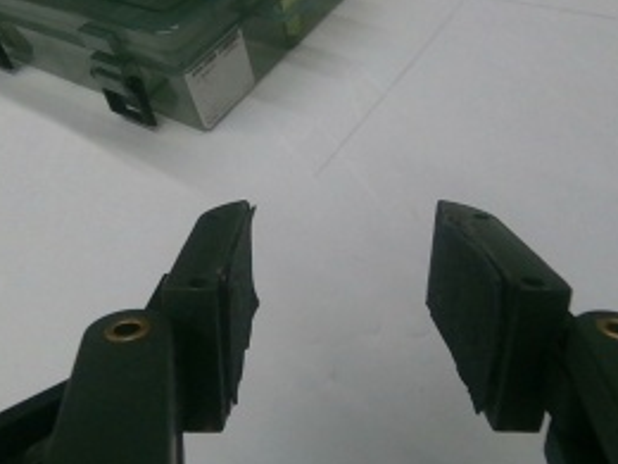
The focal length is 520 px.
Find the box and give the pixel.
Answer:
(143, 5)

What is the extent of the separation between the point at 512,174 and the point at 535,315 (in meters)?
0.120

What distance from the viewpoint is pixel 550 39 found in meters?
0.224

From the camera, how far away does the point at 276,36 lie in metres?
0.236

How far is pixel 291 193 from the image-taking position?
0.195 metres

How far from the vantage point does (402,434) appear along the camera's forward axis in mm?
136

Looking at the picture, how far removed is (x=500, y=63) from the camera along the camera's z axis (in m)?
0.220

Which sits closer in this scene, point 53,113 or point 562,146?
point 562,146

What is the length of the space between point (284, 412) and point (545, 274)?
92 mm

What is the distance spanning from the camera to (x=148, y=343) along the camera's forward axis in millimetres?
68

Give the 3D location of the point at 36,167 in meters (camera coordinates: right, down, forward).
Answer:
(-0.123, -0.029, 0.231)

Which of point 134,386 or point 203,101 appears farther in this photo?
point 203,101

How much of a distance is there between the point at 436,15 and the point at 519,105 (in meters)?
0.076

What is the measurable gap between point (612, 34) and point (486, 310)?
0.197 meters

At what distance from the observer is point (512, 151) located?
0.619ft

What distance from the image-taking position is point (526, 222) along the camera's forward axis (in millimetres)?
169

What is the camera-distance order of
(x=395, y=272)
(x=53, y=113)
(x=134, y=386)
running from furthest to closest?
(x=53, y=113)
(x=395, y=272)
(x=134, y=386)

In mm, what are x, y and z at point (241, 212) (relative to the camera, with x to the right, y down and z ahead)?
(-13, -4, 99)
